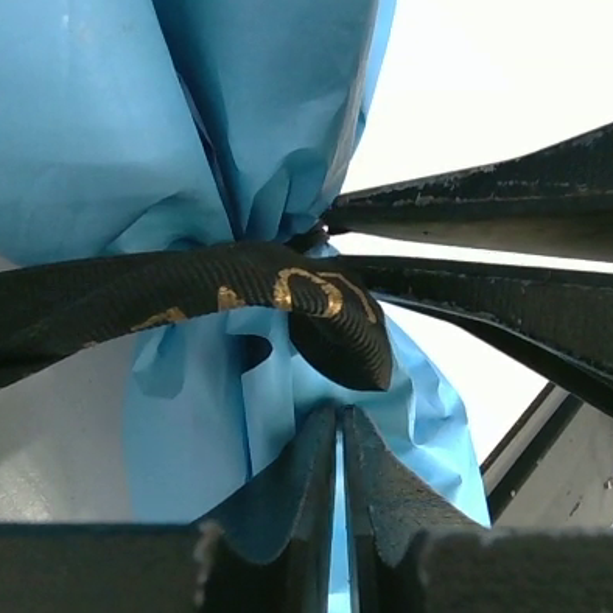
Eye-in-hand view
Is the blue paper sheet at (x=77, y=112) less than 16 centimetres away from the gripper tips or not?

Yes

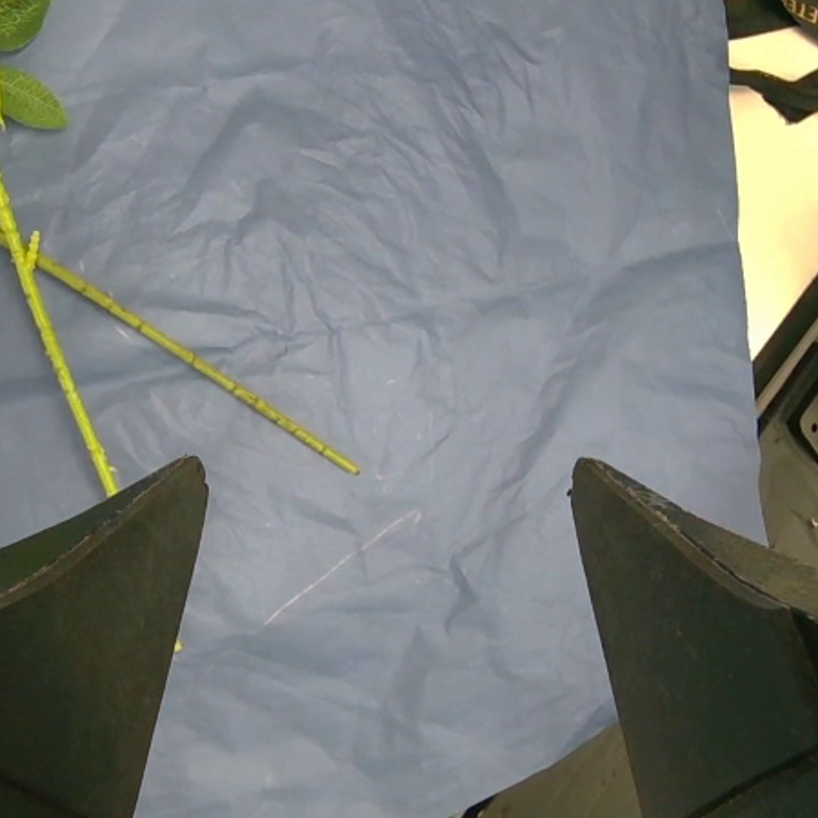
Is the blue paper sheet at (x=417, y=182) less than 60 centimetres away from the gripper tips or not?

Yes

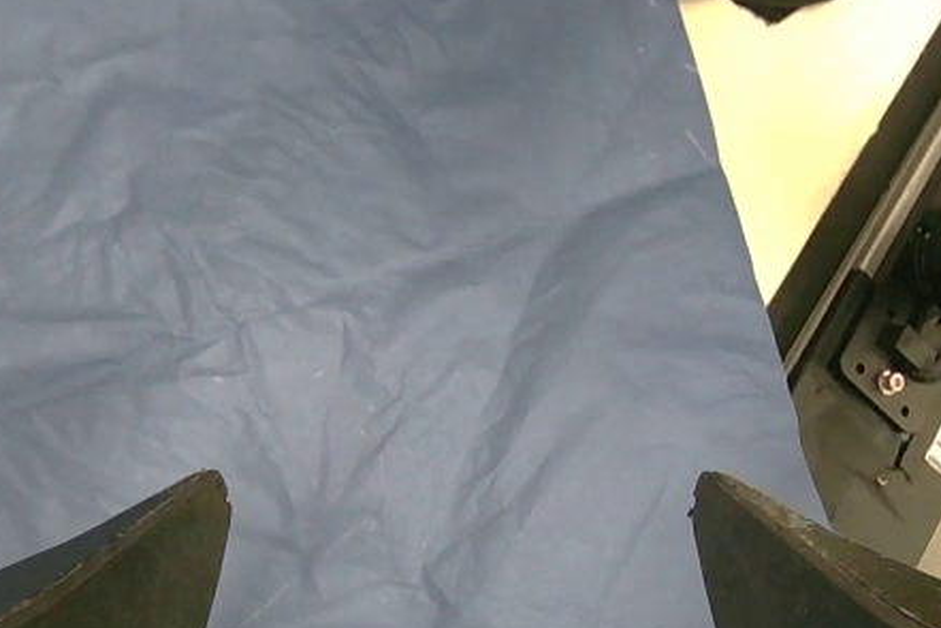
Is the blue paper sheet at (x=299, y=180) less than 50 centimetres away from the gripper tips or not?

Yes

